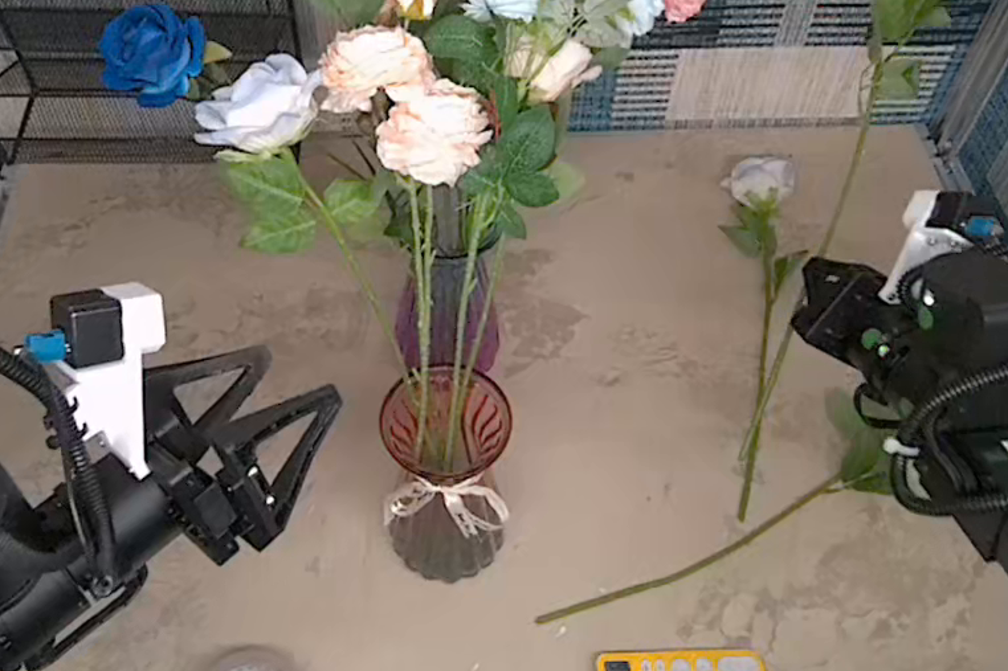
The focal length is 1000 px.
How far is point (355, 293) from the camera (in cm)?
108.3
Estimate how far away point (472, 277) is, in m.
0.731
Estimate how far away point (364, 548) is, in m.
0.905
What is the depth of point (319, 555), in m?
0.904
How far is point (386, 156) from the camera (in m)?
0.670
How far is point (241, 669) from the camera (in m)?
0.801
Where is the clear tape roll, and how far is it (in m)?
(237, 665), 0.801 m
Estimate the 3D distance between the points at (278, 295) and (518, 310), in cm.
26.0
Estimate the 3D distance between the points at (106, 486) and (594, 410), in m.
0.596
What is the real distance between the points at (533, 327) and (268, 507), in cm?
58.5
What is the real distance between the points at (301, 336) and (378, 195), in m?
0.378
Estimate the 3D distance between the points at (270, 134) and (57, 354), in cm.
21.2
